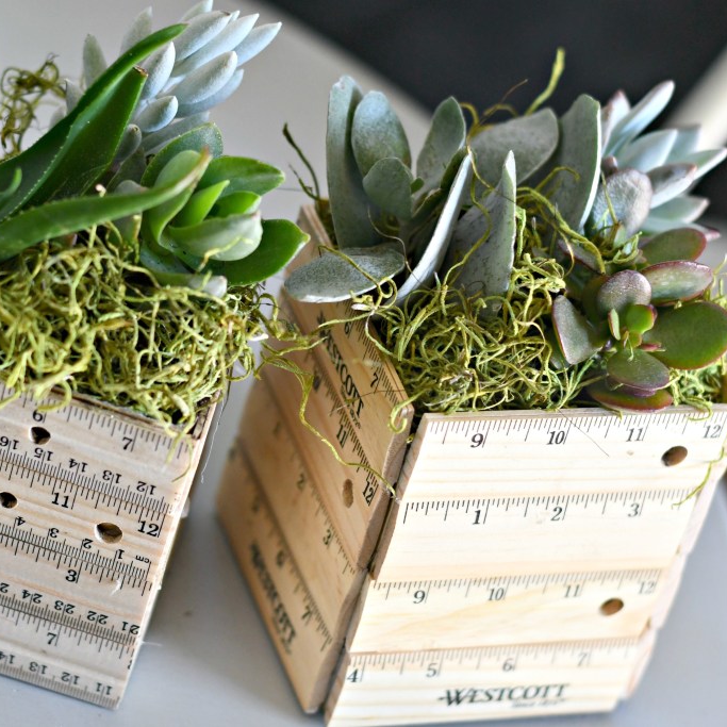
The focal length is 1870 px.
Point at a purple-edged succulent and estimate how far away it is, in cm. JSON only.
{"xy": [645, 321], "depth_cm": 55.7}
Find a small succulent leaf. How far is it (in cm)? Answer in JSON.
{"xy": [72, 217], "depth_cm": 51.1}
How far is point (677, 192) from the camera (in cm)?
61.4
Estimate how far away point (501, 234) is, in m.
0.560
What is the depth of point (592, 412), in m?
0.573
